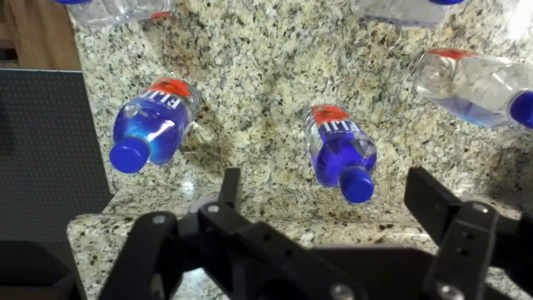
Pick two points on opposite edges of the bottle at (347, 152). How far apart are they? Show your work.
Actual size ~ 7.0 cm
Opposite edges: (310, 158), (375, 148)
Size in the image = sqrt((375 - 310)**2 + (158 - 148)**2) = 66 px
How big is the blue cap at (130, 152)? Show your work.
Actual size ~ 3.4 cm
Opposite edges: (118, 169), (141, 138)
Size in the image = sqrt((141 - 118)**2 + (169 - 138)**2) = 39 px
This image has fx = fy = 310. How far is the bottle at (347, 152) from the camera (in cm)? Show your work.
Distance from the camera = focal length * actual size / size in the image = 310 * 7.0 / 66 = 32.9 cm
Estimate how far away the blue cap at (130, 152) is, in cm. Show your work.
Distance from the camera = focal length * actual size / size in the image = 310 * 3.4 / 39 = 27.0 cm
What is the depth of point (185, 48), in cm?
40.0
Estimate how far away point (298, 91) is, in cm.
42.6
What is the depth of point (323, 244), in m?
0.393
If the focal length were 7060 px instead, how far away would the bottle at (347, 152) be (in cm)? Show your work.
Distance from the camera = focal length * actual size / size in the image = 7060 * 7.0 / 66 = 748.8 cm
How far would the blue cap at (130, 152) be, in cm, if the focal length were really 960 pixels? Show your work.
Distance from the camera = focal length * actual size / size in the image = 960 * 3.4 / 39 = 83.7 cm
